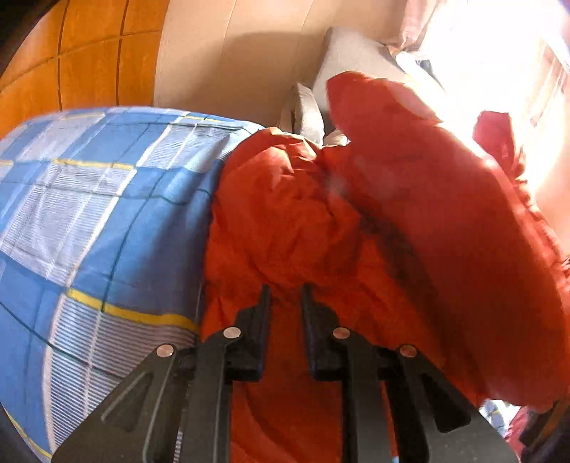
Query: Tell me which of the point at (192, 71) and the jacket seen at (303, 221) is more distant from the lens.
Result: point at (192, 71)
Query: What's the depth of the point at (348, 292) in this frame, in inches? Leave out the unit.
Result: 4.4
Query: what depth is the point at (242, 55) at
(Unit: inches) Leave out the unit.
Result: 35.2
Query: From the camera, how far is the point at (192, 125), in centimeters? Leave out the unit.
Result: 27.7
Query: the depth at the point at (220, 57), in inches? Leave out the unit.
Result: 35.3
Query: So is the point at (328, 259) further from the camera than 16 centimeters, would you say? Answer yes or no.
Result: no
